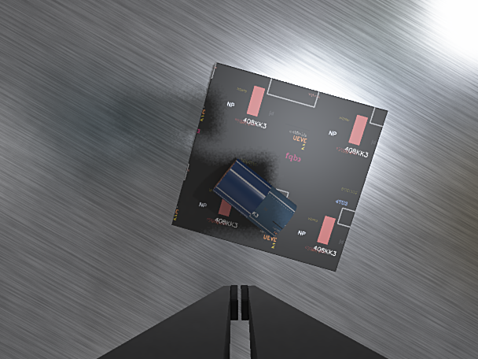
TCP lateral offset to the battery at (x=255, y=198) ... Right: 13 millimetres
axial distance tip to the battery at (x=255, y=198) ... 197 millimetres
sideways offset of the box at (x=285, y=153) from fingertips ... Right: 39 millimetres
